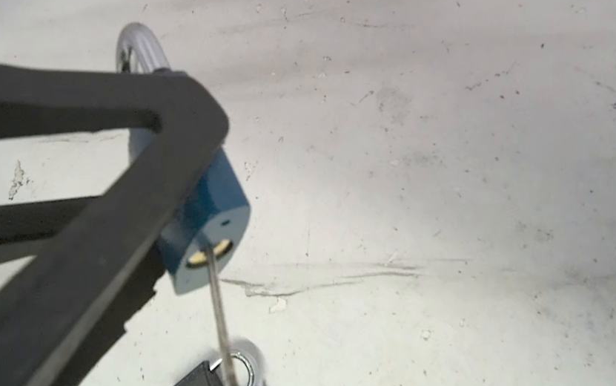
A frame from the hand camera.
Depth of the point at [322, 326] from the viewer, in m? Tell me briefly. Answer: The point at [322, 326] sits about 0.277 meters away.
Depth of the point at [574, 384] from the viewer, in m? Tell me briefly. Answer: The point at [574, 384] sits about 0.247 meters away.
Depth of the point at [273, 220] from the viewer, in m? Tell me briefly. Answer: The point at [273, 220] sits about 0.297 meters away.
